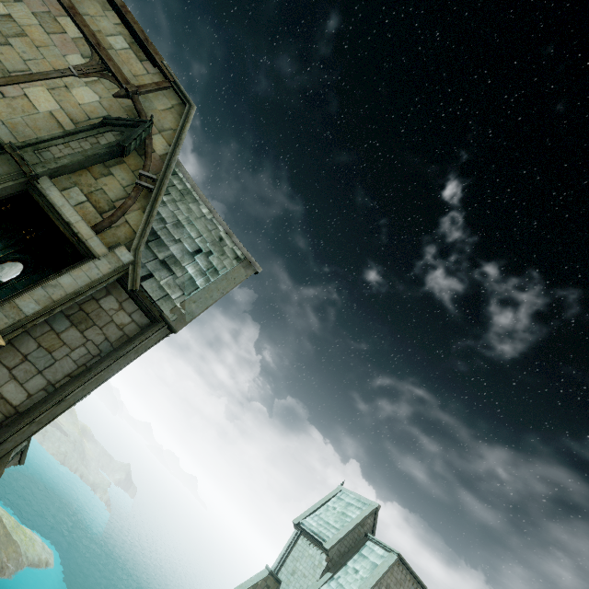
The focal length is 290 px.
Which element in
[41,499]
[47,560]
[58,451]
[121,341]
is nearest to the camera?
[121,341]

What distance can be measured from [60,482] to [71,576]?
2123 centimetres

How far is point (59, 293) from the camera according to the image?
7.88 meters

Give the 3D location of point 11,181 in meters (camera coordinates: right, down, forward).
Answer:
(-7.49, -2.98, 7.80)

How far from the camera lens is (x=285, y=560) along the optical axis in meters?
25.8

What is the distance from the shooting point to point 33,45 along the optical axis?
913cm

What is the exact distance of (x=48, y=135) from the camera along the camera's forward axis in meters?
8.36

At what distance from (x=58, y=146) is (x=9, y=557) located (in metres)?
51.7

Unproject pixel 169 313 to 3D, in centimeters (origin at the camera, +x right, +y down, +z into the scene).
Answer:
(-405, 61, 957)

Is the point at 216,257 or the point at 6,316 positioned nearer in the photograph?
the point at 6,316

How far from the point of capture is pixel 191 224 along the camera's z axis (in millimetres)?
12156

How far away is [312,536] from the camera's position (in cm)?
2581

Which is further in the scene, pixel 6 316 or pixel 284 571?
pixel 284 571

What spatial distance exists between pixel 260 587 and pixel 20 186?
101 feet

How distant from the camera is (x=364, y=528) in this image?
25844mm

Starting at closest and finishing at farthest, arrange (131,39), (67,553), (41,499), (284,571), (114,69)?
(114,69) → (131,39) → (284,571) → (67,553) → (41,499)

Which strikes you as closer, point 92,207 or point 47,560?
point 92,207

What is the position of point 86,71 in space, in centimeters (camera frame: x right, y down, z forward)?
(-690, -739, 975)

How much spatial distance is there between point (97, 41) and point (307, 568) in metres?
34.8

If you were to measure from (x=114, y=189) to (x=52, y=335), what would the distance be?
480 cm

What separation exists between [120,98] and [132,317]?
25.0 ft

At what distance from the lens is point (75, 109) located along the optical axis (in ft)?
30.7

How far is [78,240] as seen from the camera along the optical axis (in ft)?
27.8
